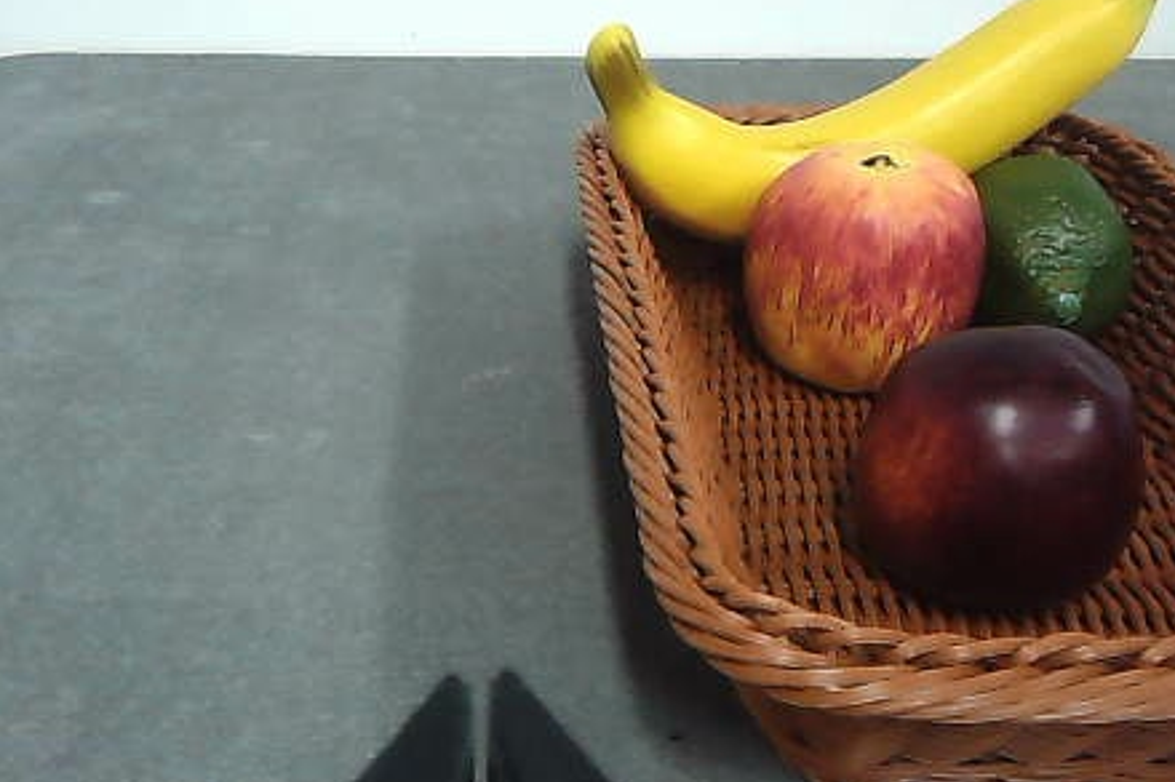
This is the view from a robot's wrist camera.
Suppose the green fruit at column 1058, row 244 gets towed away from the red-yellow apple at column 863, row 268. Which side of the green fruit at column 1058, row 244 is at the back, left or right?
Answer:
Left
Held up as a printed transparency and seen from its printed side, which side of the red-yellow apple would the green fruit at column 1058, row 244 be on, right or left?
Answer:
Right
